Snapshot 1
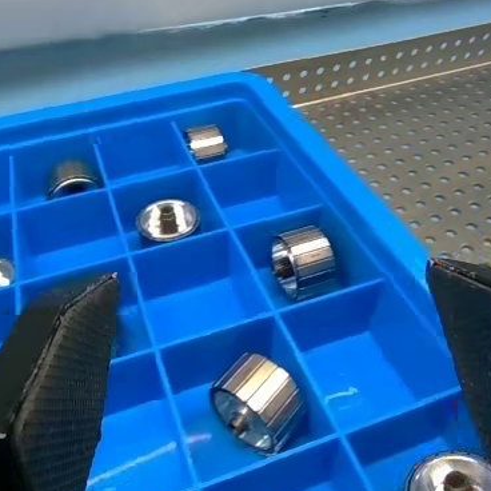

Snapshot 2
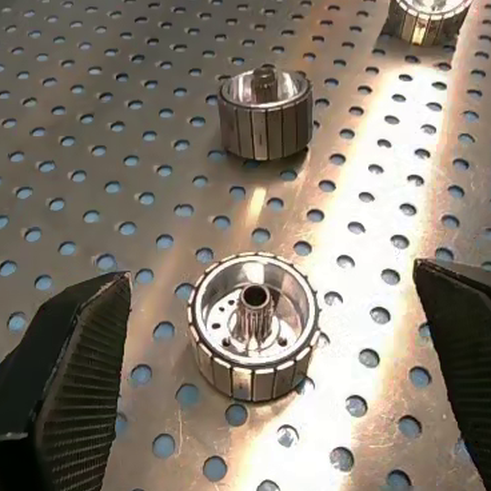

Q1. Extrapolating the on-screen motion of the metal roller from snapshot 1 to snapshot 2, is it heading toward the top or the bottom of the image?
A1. The top

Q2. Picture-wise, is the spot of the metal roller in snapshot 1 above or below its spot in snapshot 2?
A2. Below

